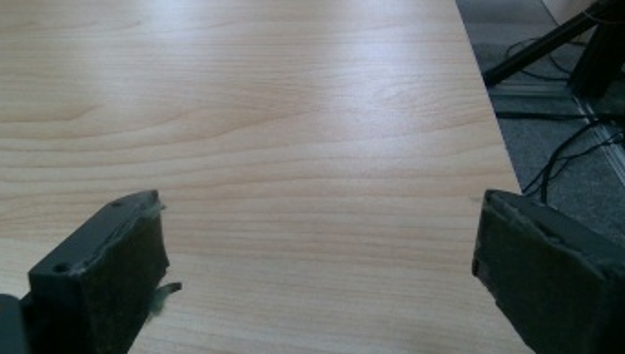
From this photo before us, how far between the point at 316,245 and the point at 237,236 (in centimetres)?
3.0

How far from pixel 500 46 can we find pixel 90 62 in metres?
1.80

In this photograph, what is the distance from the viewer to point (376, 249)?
14.3cm

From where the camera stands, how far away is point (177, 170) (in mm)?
171

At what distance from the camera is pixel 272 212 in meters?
0.15

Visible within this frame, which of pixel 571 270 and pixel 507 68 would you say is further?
pixel 507 68

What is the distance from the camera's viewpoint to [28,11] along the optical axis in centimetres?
29.2

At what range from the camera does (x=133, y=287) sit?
78mm

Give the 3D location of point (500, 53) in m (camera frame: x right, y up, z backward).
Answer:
(0.760, 0.499, -1.672)

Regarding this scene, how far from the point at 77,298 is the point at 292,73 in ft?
0.60

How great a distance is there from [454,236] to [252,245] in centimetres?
7.4

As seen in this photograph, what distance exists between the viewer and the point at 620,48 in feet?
4.31

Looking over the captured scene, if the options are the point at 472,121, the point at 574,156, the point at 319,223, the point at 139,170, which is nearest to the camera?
the point at 319,223

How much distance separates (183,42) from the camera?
25.2 centimetres

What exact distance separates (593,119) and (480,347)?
1520mm

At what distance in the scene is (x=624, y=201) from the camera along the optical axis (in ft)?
3.70

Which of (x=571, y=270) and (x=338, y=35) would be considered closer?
(x=571, y=270)

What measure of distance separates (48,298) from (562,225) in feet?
0.30

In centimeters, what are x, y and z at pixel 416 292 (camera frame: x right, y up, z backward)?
(3.4, -3.8, -13.1)

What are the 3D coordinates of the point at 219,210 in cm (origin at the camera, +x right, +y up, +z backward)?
(-3.7, -1.3, -15.5)

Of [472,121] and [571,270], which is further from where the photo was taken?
[472,121]

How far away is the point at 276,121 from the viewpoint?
0.636 feet

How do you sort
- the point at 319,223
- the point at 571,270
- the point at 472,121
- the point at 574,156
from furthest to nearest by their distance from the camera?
the point at 574,156 > the point at 472,121 > the point at 319,223 > the point at 571,270
